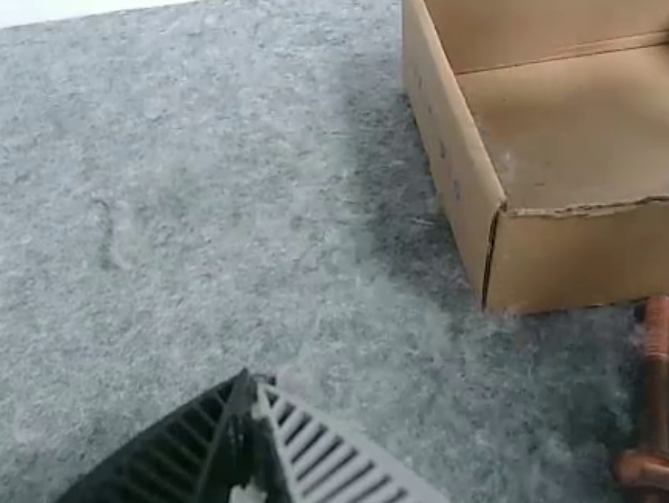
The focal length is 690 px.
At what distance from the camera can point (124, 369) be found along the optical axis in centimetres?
23.7

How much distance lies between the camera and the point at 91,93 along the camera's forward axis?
14.50 inches

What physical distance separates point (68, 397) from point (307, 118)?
171 mm

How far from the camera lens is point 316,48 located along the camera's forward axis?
14.88 inches

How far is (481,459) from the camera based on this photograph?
0.203m

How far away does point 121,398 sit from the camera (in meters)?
0.229

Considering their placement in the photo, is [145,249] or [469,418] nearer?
[469,418]

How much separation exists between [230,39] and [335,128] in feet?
0.362

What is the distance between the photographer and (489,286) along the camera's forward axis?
0.739 feet

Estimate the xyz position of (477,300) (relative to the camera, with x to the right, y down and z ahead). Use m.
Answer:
(0.048, 0.016, 0.237)

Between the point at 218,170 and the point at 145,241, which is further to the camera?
the point at 218,170

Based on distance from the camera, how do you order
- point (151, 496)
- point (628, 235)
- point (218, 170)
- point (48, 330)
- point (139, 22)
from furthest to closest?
point (139, 22) > point (218, 170) > point (48, 330) > point (628, 235) > point (151, 496)

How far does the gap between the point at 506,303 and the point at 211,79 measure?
0.687ft

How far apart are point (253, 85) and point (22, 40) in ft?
0.543

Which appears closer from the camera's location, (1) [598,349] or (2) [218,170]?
(1) [598,349]

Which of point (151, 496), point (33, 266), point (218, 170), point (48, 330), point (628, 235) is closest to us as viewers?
point (151, 496)

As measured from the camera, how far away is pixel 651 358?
0.215 metres

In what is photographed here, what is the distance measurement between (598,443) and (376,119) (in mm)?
178

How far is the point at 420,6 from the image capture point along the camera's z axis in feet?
0.958

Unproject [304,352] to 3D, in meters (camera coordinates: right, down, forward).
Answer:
(-0.010, 0.035, 0.236)

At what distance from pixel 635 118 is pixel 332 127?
13.0 cm

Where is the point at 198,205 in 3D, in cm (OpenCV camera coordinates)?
(-5.8, -1.9, 29.5)

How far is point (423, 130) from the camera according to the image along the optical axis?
1.000 feet
